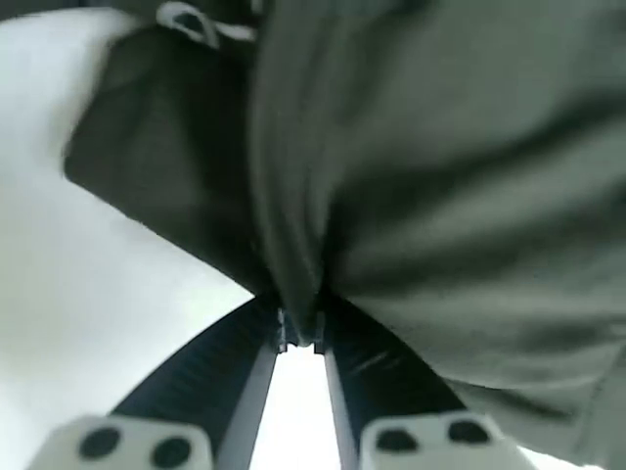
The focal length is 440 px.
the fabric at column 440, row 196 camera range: 119 mm.
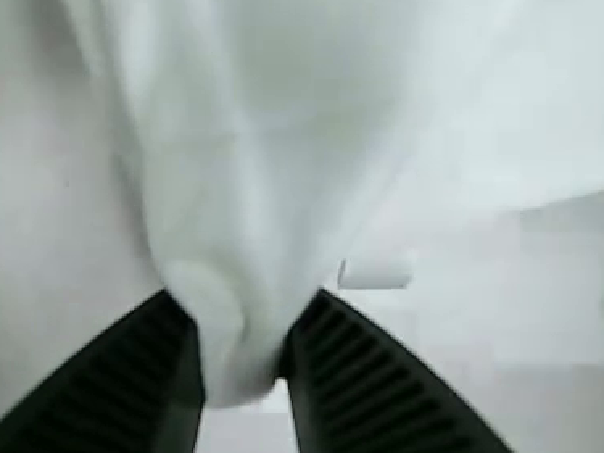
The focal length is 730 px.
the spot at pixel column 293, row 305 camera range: 126 mm.
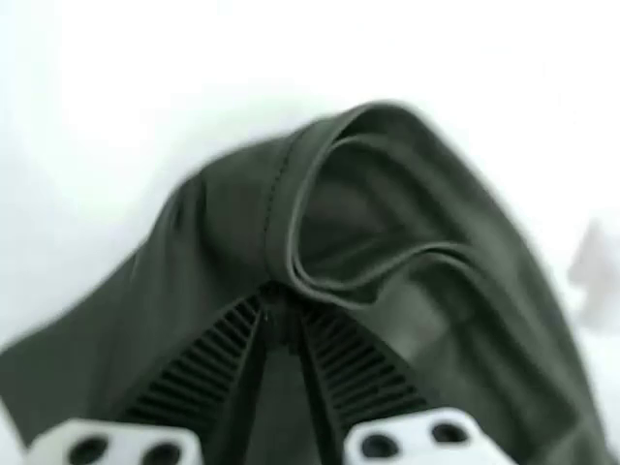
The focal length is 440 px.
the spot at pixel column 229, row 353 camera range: 100 mm.
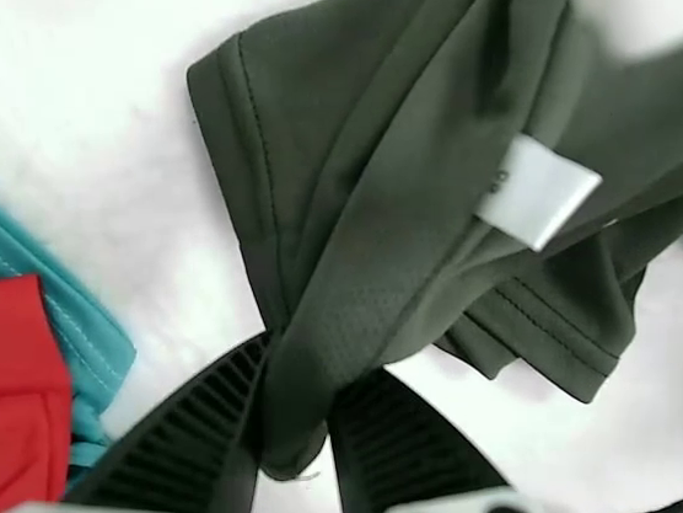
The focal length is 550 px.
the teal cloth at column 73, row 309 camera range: 180 mm.
